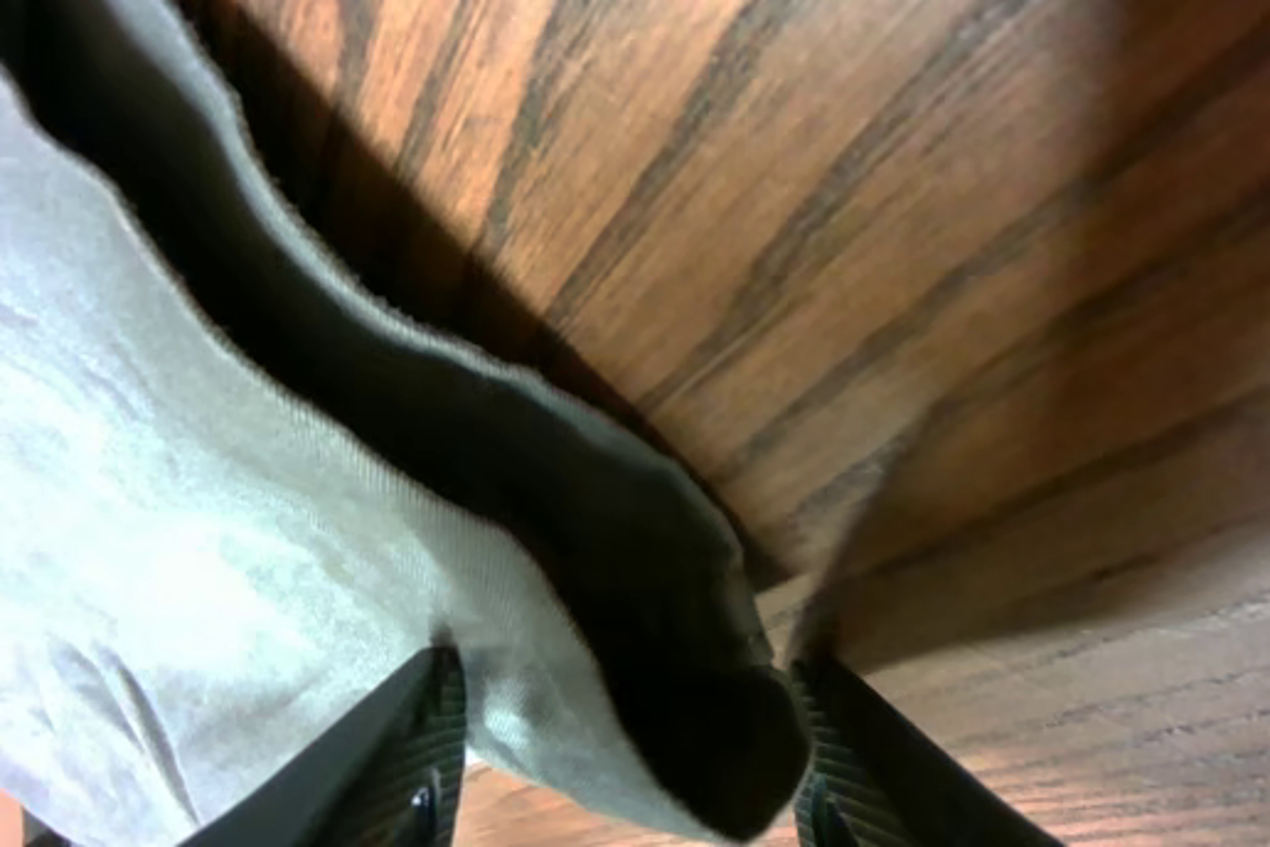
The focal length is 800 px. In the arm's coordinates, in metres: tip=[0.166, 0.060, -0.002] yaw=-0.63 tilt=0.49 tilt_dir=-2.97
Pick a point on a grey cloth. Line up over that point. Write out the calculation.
Grey cloth: pixel (178, 518)
Where the gripper would land: (621, 693)
Gap right in the picture: about -0.072 m
Gap up in the picture: about -0.004 m
Picture right, in the arm's axes = (cos(yaw), sin(yaw)) = (cos(-0.63), sin(-0.63)) = (0.808, -0.589)
Picture up, in the arm's axes = (-sin(yaw), cos(yaw)) = (0.589, 0.808)
Move = gap right * picture right + gap up * picture up = -0.072 * (0.808, -0.589) + (-0.004) * (0.589, 0.808) = (-0.061, 0.039) m
Target = tip + move = (0.166, 0.060) + (-0.061, 0.039) = (0.105, 0.099) m
Length of the move = sqrt((-0.061)^2 + 0.039^2) = 0.072 m
Lined up before the move (within 0.02 m)? 0.072 >= 0.02, so no
